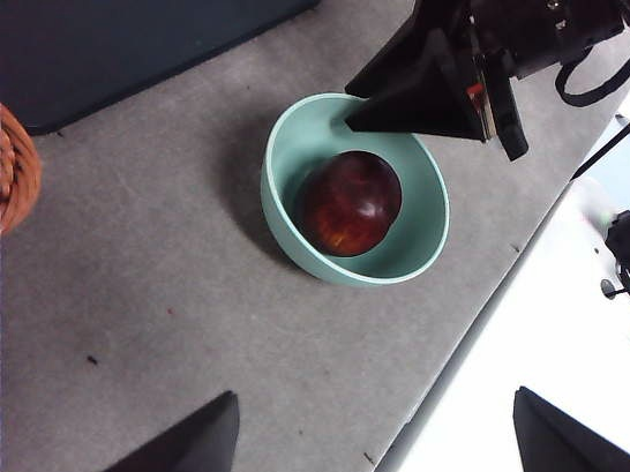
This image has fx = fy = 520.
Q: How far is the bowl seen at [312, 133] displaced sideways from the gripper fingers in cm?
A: left by 4.2
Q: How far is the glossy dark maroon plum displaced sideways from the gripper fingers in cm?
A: left by 1.7
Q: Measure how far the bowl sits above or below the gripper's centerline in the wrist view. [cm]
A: up by 4.1
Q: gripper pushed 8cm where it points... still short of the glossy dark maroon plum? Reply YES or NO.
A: YES
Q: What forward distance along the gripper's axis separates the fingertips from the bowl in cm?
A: 22.9
